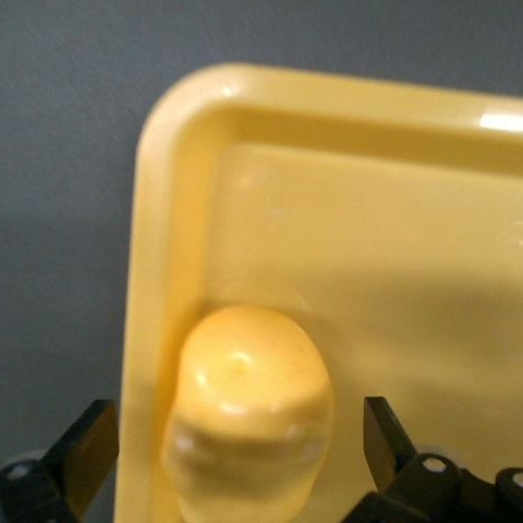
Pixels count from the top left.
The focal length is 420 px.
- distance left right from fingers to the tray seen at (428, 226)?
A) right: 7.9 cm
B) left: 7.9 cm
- A
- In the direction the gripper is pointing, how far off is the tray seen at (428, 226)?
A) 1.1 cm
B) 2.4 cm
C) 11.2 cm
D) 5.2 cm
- B
